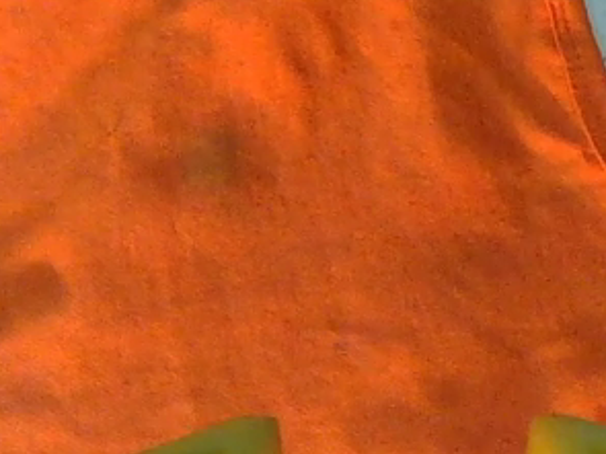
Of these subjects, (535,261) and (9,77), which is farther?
(9,77)

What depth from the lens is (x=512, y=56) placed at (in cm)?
26.3

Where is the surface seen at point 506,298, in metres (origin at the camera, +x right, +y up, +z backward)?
(0.065, -0.023, -0.254)

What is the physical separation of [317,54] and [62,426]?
0.15 m

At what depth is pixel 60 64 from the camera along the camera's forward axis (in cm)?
29.0

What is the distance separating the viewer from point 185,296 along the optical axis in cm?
27.4

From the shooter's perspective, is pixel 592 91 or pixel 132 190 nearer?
pixel 592 91

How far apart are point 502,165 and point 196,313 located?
11.2 centimetres

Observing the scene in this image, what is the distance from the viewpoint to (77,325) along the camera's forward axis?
0.919 ft

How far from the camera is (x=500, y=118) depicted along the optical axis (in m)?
0.26

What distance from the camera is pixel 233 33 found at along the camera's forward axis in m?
0.28

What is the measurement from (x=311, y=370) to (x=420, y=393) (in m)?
0.04

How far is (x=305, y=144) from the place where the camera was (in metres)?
0.27

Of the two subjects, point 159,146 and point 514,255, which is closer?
point 514,255

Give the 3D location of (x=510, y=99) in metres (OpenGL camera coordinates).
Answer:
(0.069, 0.043, -0.262)

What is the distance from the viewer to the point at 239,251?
0.894 feet

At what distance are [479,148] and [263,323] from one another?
0.297 feet

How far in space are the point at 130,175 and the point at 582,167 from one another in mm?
153

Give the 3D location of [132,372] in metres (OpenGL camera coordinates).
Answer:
(-0.055, -0.047, -0.273)

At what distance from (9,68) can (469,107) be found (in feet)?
0.54

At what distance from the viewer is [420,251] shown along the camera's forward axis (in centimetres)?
25.9
